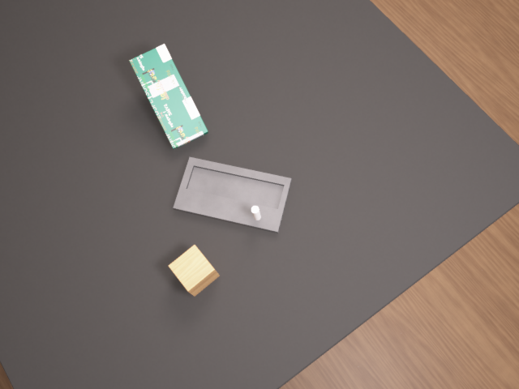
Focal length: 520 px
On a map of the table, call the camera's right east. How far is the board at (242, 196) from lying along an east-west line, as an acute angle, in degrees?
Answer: 15
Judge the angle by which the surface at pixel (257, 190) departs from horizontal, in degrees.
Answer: 0
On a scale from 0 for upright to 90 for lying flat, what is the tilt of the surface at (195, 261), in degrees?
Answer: 90
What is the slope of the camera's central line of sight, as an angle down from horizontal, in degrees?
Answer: 70
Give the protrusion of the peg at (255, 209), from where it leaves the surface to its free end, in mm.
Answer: 44
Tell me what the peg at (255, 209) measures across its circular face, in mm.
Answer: 13
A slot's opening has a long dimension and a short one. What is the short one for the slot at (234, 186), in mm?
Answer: 48
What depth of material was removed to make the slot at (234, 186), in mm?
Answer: 7
